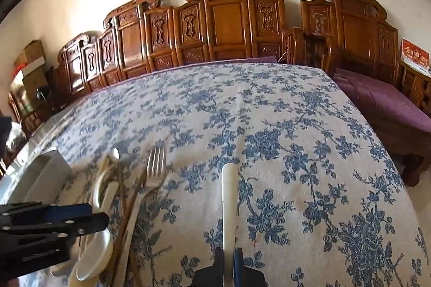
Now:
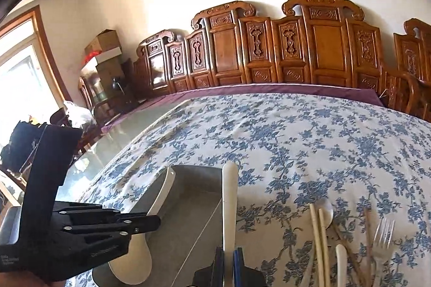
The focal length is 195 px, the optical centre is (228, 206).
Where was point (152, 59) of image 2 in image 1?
[71, 64]
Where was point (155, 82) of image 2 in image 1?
[74, 86]
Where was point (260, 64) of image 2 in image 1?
[162, 52]
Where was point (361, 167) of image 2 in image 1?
[176, 116]
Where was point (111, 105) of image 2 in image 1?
[37, 115]
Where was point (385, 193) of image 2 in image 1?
[189, 130]
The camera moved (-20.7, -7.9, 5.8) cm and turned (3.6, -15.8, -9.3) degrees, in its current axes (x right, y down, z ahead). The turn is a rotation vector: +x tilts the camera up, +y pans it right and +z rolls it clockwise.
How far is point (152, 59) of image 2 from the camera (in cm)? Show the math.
Match in image 1: (71, 64)
Lens distortion: too large to triangulate
Depth ≈ 132.3 cm
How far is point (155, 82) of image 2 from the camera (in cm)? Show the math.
Match in image 1: (74, 86)
Lens distortion: too large to triangulate
Depth ≈ 147.0 cm
